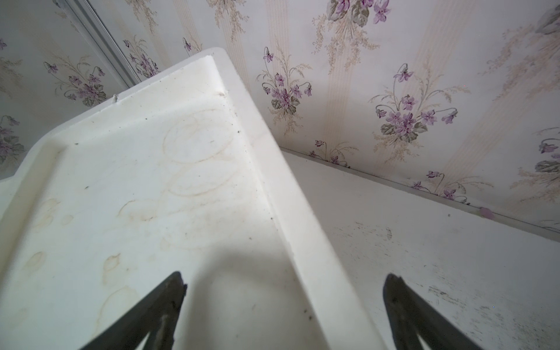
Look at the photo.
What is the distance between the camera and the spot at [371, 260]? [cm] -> Looks like 31.8 centimetres.
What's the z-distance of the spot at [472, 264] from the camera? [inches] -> 11.8 inches, roughly.
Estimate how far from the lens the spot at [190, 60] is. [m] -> 0.185 metres, roughly.
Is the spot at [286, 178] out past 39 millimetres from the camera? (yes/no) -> Yes
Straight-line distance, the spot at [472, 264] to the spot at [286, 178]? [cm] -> About 37.7 centimetres apart.
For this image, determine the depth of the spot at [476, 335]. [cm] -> Its depth is about 25.6 centimetres.
